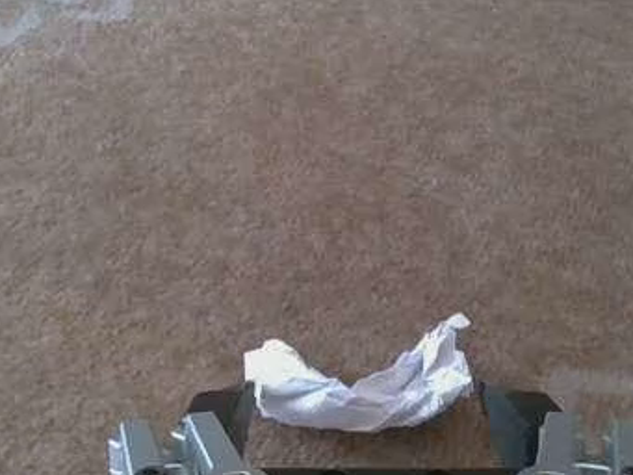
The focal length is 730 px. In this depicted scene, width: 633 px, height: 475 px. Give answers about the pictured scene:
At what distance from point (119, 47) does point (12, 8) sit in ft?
0.27

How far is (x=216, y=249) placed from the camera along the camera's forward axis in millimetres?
288

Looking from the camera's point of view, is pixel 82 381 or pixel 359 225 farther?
pixel 359 225

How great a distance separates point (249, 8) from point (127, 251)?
19.3 centimetres

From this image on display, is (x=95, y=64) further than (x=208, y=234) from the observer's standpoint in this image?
Yes

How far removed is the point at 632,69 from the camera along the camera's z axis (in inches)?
14.70

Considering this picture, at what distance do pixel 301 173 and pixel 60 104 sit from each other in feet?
0.42

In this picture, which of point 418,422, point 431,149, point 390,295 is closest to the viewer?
point 418,422

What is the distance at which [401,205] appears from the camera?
30.4 centimetres

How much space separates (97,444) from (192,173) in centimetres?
13.0

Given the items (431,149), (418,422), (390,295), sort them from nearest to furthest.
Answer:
(418,422), (390,295), (431,149)

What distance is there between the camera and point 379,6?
419 millimetres

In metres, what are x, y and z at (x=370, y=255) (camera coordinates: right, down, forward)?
(0.021, 0.007, 0.285)

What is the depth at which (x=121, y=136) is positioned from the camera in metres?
0.34

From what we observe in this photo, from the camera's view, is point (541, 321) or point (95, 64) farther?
point (95, 64)

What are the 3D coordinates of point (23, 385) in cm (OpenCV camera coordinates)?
(-9.9, 5.0, 24.6)

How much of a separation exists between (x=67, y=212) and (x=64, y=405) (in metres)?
0.09

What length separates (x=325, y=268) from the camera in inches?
11.05

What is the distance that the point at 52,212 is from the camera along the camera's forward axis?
0.30 m

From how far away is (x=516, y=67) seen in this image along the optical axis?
376 mm

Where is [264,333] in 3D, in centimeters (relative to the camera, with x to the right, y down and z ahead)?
(-1.8, 3.4, 25.9)

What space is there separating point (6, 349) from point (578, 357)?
0.20 m

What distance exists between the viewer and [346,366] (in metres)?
0.25
